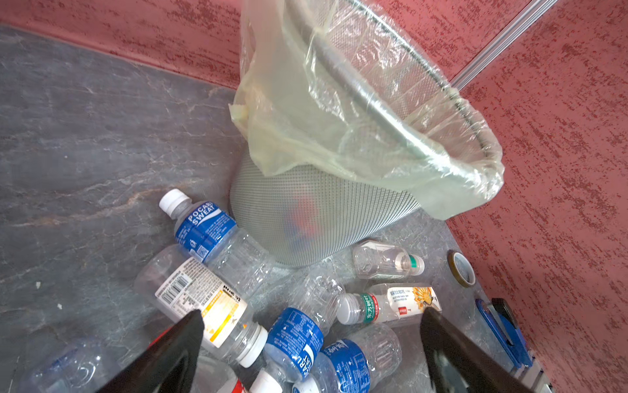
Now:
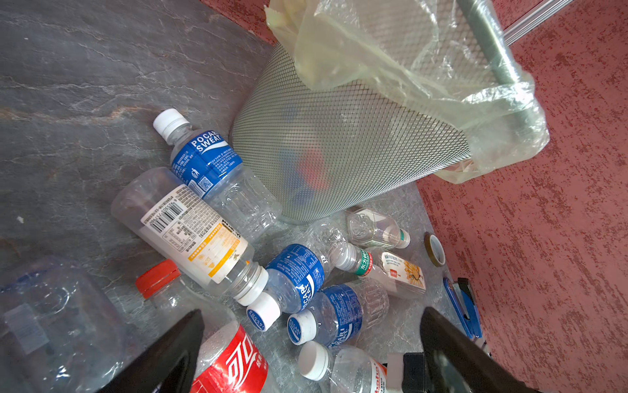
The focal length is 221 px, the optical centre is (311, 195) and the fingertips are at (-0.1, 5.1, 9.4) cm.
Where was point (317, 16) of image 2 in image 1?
[255, 125]
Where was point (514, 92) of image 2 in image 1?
[431, 164]
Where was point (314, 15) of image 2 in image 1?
[253, 124]
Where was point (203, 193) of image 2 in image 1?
[201, 259]
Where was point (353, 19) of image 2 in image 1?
[284, 120]
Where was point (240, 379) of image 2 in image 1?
out of view
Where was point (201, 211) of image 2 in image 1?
[204, 280]
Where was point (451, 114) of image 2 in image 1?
[384, 184]
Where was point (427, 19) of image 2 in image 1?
[339, 119]
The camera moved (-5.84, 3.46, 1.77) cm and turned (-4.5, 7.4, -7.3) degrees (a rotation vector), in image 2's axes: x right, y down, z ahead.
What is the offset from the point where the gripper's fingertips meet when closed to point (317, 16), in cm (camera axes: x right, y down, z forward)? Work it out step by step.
In image 1: (255, 125)
Lens distortion: small
Corrected for the turn = (255, 125) rotated by (4.5, -7.4, 7.3) degrees = (233, 93)
Parallax in x = 233 − 317 = -84 px
Pixels from centre = 233 − 311 = -78 px
Depth = (focal length × move right − pixels from centre × move ahead) ÷ parallax = (221 × (-5.84) − (-78) × 1.77) ÷ (-84) = (-1290.64 − (-138.06)) ÷ (-84) = -1152.58 ÷ (-84) = 13.7 cm
Right of the camera ≈ 0.3 cm
Down from the camera ≈ -10.3 cm
From the fingertips = (right, down, depth) − fingertips = (0.3, -10.3, 13.7) − (-0.1, 5.1, 9.4) = (0.4, -15.4, 4.3) cm
Would the fingertips close on that exact spot? no
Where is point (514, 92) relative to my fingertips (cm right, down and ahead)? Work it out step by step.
In image 1: (431, 164)
Lens distortion: small
Corrected for the turn = (431, 164) rotated by (4.5, -7.4, 7.3) degrees = (401, 162)
Parallax in x = 401 − 514 = -113 px
Pixels from centre = 401 − 311 = 90 px
Depth = (focal length × move right − pixels from centre × move ahead) ÷ parallax = (221 × (-5.84) − 90 × 1.77) ÷ (-113) = (-1290.64 − 159.3) ÷ (-113) = -1449.94 ÷ (-113) = 12.8 cm
Right of the camera ≈ 11.8 cm
Down from the camera ≈ -5.6 cm
From the fingertips = (right, down, depth) − fingertips = (11.8, -5.6, 12.8) − (-0.1, 5.1, 9.4) = (11.9, -10.7, 3.4) cm
Would the fingertips close on that exact spot? no
